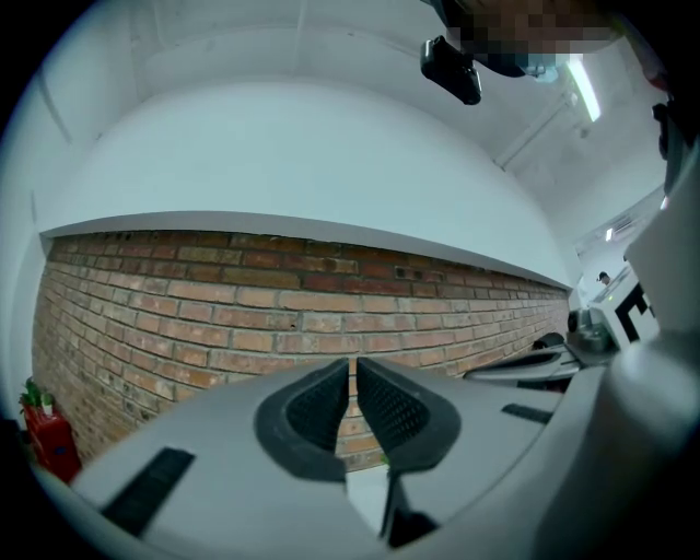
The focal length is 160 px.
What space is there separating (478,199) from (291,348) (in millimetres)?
1012

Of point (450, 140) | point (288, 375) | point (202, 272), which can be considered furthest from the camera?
point (450, 140)

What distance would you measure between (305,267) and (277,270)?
82 mm

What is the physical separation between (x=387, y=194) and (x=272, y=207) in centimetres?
32.7

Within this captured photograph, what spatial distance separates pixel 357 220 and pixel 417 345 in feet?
1.360

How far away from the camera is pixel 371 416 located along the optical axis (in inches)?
3.38

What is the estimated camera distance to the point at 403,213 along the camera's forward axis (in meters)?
0.450

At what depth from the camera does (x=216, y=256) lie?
40.7 cm

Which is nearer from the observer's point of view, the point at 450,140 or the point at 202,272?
the point at 202,272

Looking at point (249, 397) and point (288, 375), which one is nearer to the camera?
point (249, 397)

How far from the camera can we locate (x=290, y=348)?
0.391 meters

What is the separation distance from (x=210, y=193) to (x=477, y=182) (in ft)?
4.022

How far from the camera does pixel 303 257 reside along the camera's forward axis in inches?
18.82

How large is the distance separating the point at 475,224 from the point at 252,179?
79.4 cm

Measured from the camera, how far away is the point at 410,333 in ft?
1.606

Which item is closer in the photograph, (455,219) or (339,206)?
(339,206)

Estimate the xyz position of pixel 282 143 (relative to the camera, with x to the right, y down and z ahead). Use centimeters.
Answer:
(-22.0, -44.1, 42.5)

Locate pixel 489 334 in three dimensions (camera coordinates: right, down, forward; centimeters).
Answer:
(61.3, 24.3, 58.4)

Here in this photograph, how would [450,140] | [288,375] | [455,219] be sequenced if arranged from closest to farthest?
[288,375], [455,219], [450,140]

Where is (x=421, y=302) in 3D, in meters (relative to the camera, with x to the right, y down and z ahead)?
(0.243, 0.080, 0.537)

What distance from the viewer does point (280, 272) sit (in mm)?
446

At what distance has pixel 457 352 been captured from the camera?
0.511 metres

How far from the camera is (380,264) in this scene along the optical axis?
53.9 cm
